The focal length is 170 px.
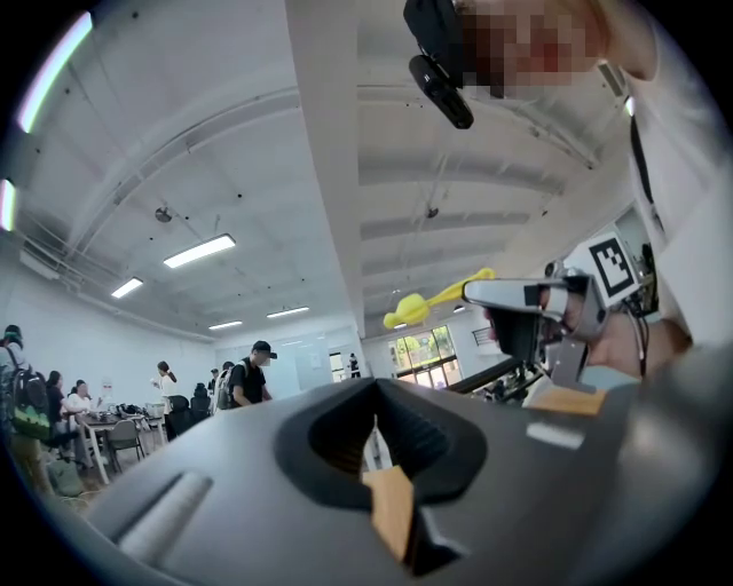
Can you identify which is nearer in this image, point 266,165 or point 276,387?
point 266,165

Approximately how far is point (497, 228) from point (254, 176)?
19.712 feet

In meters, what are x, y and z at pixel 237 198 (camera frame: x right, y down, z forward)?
(-1.923, -1.371, 1.950)

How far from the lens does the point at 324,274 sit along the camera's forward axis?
4.61 metres

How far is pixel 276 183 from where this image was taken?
199.7 cm

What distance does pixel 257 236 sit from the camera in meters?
2.75

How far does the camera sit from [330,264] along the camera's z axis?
14.124 feet

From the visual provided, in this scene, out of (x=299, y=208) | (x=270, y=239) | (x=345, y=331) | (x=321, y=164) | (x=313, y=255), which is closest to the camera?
(x=321, y=164)

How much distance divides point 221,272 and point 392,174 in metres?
4.06

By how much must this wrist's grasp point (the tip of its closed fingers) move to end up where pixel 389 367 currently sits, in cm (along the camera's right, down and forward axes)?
(70.7, 281.7, 624.6)

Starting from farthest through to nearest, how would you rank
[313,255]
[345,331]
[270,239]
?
[345,331] > [313,255] > [270,239]

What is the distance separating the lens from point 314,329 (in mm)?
5406

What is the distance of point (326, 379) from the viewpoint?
484.8cm

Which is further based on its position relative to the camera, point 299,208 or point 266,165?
point 299,208

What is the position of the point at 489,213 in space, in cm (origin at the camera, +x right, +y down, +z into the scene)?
(313.8, -213.5, 385.5)

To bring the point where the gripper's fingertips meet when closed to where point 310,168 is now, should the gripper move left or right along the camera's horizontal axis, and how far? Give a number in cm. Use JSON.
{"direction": "left", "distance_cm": 81.6}

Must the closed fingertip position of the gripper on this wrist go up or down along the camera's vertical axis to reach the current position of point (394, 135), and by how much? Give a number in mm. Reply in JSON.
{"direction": "up", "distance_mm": 2104}

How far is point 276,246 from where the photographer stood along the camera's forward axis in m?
3.17

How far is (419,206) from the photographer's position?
3268 mm

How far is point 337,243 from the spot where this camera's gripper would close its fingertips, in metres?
1.32

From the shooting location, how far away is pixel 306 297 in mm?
5510

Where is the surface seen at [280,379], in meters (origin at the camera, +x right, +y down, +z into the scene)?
(-2.775, 2.618, 4.614)

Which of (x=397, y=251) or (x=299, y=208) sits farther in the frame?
(x=397, y=251)

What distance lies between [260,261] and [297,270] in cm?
93.5

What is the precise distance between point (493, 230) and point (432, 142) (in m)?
3.84

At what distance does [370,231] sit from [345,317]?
3163 millimetres

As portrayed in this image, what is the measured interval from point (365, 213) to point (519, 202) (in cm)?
424.1
